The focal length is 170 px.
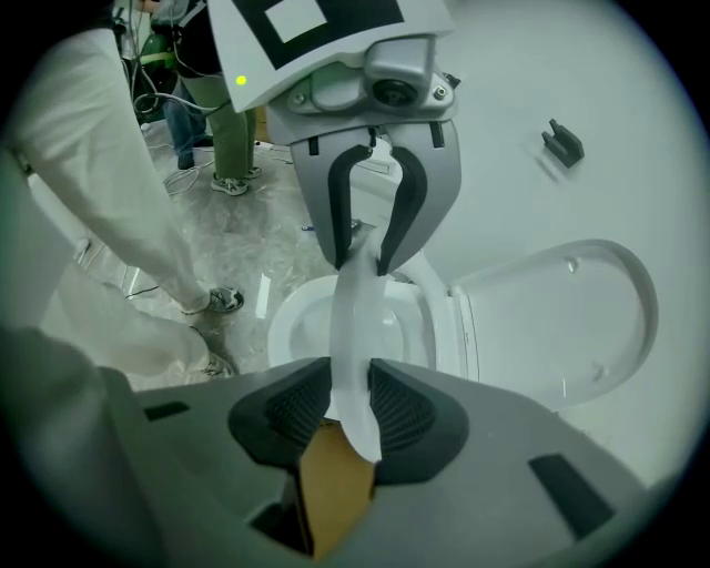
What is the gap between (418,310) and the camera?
0.46 metres

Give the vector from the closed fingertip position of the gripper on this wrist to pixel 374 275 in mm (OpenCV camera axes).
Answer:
(25, -57, 32)

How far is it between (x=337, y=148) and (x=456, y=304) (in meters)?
0.52

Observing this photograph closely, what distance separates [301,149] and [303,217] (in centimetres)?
95.0

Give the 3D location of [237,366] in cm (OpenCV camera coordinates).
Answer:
(-46.5, 35.0, 55.0)

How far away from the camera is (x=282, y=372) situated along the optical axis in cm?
7.9

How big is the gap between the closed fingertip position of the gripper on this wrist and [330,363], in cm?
1.1

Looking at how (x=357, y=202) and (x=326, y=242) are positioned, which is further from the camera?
(x=357, y=202)

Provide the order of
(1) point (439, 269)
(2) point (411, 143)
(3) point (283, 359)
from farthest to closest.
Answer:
(1) point (439, 269) → (3) point (283, 359) → (2) point (411, 143)

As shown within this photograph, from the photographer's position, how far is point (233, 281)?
66.5cm

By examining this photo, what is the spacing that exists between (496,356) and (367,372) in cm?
46.6

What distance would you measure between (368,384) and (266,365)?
0.68m

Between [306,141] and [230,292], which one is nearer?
[306,141]

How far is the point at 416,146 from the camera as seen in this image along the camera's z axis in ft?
0.23

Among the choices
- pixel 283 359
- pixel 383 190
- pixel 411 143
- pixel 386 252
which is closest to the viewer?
pixel 411 143

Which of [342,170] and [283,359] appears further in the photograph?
[283,359]

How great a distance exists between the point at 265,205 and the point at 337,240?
999mm

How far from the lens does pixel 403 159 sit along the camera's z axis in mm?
77

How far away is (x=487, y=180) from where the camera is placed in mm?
556

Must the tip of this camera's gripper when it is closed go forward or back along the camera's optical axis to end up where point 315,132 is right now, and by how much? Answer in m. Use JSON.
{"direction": "back", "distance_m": 0.037}

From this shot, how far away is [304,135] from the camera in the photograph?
7.1 cm

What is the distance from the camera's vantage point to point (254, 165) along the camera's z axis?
956mm

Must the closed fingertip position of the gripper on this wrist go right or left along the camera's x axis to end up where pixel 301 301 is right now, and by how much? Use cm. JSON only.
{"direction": "left", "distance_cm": 10.3}

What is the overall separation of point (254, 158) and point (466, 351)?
1648mm

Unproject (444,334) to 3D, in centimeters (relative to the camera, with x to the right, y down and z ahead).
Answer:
(26.2, 15.7, 43.4)

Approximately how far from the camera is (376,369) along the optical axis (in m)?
0.10

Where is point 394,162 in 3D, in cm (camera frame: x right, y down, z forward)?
(21.0, -60.2, 74.1)
